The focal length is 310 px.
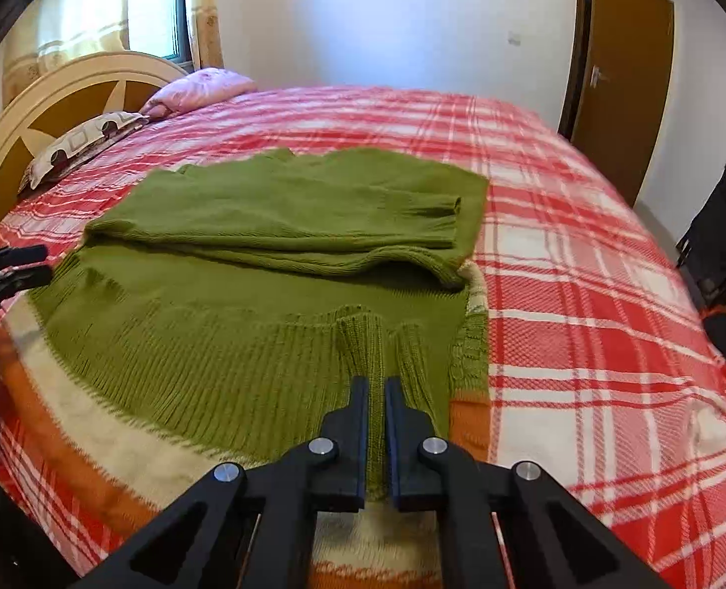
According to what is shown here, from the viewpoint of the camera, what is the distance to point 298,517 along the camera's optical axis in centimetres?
4.8

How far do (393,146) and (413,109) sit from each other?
340 mm

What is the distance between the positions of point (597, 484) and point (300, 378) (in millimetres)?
151

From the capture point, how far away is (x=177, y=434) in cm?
10.4

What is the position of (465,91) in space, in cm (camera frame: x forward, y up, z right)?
(171.7, 143.6, 70.0)

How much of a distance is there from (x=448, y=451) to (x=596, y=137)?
2445 mm

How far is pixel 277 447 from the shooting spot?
104mm

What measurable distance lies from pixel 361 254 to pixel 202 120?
0.918 m

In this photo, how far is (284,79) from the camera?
190.8 cm

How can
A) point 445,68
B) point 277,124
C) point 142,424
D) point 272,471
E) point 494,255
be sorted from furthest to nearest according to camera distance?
point 445,68 > point 277,124 > point 494,255 > point 142,424 > point 272,471

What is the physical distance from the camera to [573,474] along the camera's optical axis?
0.317 feet

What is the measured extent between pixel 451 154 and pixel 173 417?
1.368 ft

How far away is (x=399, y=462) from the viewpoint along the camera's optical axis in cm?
6.9

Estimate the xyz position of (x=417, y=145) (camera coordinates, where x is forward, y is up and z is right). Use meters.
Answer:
(0.400, 0.215, 0.077)

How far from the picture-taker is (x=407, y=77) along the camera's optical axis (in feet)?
5.744

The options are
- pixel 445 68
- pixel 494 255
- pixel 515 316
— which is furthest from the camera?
pixel 445 68

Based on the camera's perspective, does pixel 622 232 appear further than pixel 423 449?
Yes

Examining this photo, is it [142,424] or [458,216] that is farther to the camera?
[458,216]

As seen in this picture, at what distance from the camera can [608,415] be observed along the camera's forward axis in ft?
0.369

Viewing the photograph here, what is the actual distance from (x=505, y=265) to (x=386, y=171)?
15.3 centimetres

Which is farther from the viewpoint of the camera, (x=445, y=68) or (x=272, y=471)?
(x=445, y=68)

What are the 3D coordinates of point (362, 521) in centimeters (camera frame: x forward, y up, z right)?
(8.8, -8.2, -0.1)

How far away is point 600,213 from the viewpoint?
27.0cm
